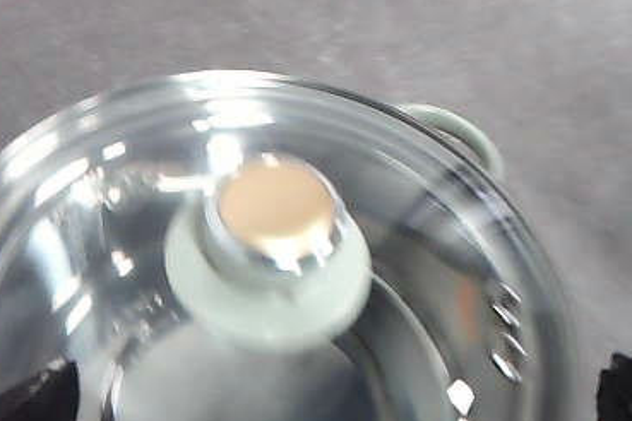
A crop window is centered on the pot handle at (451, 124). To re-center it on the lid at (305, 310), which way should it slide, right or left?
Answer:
left
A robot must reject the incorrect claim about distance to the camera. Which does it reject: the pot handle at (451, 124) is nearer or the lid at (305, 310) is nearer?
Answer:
the pot handle is nearer
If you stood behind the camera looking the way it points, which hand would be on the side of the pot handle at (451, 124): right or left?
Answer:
right
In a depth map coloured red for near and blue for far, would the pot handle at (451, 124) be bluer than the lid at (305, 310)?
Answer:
yes
